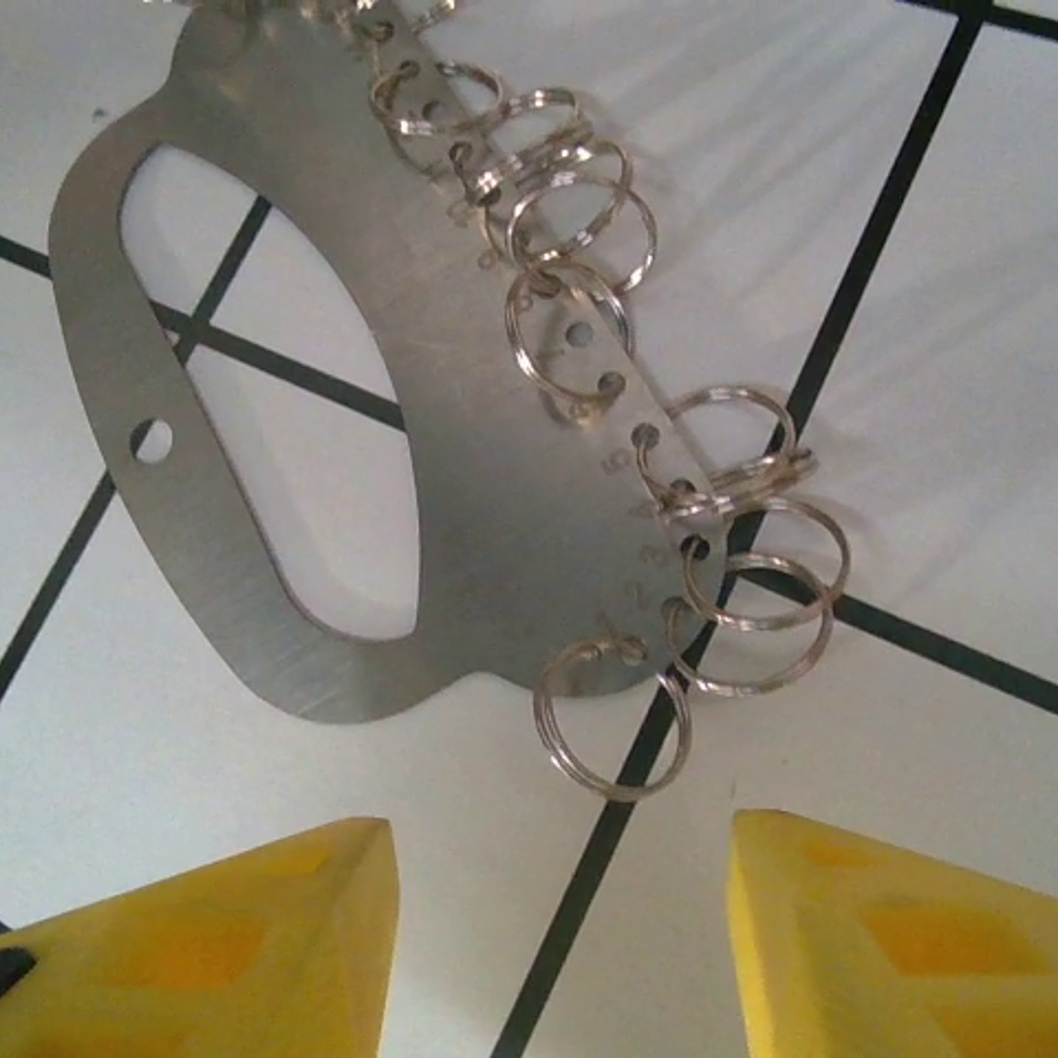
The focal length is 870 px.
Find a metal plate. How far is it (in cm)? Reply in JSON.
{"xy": [545, 549], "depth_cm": 13.2}
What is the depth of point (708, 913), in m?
0.119
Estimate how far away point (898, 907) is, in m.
0.070
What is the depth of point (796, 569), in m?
0.127
